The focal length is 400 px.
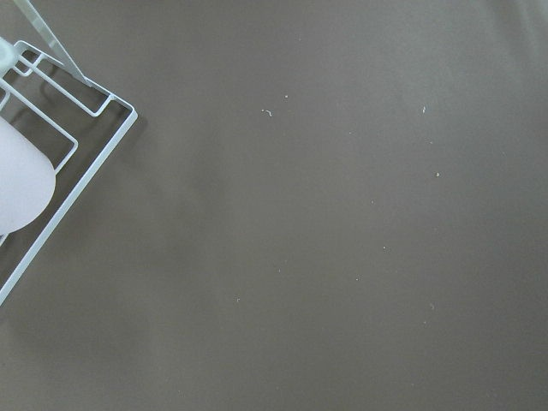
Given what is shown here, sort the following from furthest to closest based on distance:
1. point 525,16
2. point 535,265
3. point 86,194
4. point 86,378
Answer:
point 525,16 → point 535,265 → point 86,194 → point 86,378

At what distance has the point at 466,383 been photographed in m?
0.373

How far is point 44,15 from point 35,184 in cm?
22.9

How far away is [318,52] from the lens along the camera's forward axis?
422 millimetres

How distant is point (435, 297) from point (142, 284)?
10.87 inches

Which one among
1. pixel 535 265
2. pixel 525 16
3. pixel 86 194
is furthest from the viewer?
pixel 525 16

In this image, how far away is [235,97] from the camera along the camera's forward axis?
40.2 cm

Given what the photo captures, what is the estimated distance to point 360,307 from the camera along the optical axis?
37.6cm

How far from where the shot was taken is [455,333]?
1.249 feet

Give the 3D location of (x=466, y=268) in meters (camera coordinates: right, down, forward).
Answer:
(0.190, 0.060, 0.394)

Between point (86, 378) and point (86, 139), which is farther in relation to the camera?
point (86, 139)

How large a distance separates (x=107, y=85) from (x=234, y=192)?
16.3cm

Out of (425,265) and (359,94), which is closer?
(425,265)

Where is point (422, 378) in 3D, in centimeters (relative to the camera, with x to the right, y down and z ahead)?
(13.8, 15.9, 37.0)

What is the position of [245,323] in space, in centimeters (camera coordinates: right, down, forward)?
(-2.6, 10.5, 36.2)

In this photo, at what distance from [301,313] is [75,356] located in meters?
0.200

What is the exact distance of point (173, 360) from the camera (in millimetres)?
349

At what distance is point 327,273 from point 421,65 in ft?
0.817

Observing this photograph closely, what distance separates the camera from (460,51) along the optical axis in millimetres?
441

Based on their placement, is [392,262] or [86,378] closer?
[86,378]

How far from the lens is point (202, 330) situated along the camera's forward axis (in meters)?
0.357

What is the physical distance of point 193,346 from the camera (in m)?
0.353
